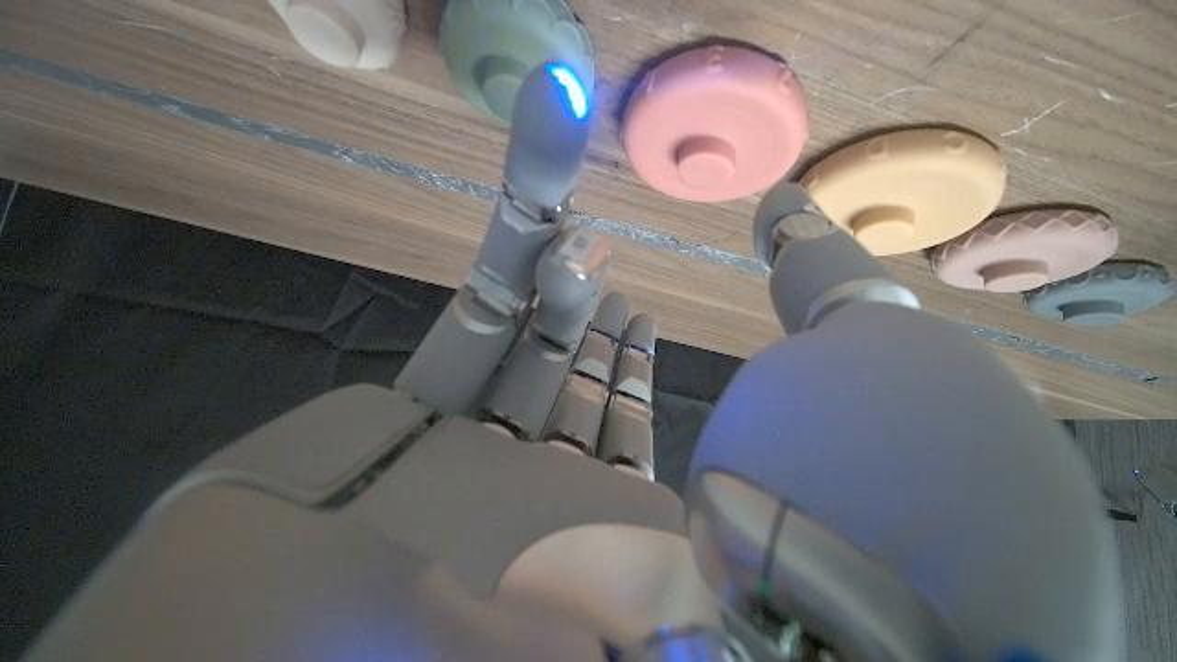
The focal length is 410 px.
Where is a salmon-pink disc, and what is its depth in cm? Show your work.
Location: (718, 118)
Endpoints: (622, 124), (806, 124)
Apparent size = 806 - 622 = 184 px
Actual size ≈ 7.7 cm
Depth = focal length · actual size / apparent size = 410 · 7.7 / 184 = 17.2 cm
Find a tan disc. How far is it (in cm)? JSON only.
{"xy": [905, 186], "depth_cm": 18.9}
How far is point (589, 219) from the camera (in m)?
0.30
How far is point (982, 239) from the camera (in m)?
0.23
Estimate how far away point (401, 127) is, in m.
0.24
